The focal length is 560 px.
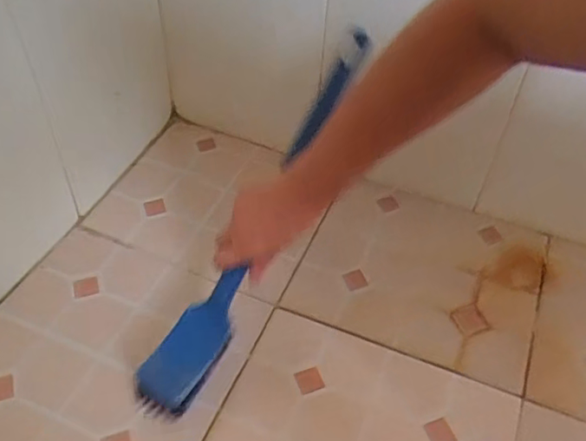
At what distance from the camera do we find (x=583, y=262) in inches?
29.14

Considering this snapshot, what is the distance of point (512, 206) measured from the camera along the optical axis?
0.795 meters

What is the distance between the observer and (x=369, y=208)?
79.9cm

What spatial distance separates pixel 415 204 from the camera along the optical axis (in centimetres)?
81.5

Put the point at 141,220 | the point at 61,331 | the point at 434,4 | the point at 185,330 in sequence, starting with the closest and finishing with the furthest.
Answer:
the point at 434,4
the point at 185,330
the point at 61,331
the point at 141,220

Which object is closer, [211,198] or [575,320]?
[575,320]

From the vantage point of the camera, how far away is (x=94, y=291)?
688 mm

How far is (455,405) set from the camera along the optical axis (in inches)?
23.79

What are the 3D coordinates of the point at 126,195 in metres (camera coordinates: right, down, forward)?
(-0.236, -0.035, 0.792)

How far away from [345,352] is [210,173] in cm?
34.1

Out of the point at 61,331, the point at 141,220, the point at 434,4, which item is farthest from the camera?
the point at 141,220

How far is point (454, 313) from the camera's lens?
690 millimetres

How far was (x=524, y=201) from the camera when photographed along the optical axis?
78.4 centimetres

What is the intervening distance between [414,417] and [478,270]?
8.85 inches

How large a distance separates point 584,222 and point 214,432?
1.827 feet

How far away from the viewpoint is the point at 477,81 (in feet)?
1.422

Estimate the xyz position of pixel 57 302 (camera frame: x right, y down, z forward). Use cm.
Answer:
(-28.2, 9.8, 66.8)

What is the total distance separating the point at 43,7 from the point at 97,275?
12.57 inches

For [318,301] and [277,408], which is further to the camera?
[318,301]

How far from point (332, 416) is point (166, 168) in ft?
1.437

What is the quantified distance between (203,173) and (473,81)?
1.585 feet

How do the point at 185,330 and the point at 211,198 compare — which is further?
the point at 211,198

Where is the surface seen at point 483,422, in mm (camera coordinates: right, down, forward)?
(201, 213, 592)
